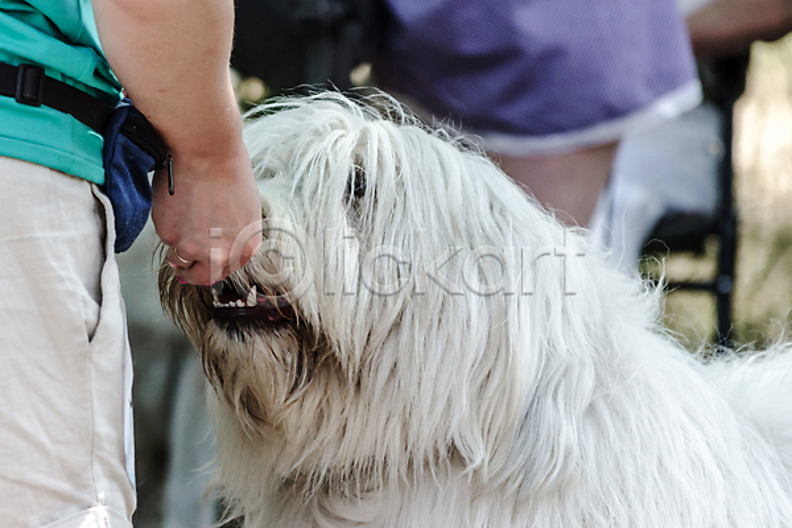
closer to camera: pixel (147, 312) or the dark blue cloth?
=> the dark blue cloth
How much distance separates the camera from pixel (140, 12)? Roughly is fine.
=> approx. 3 ft
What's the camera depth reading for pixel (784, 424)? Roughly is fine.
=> approx. 4 ft
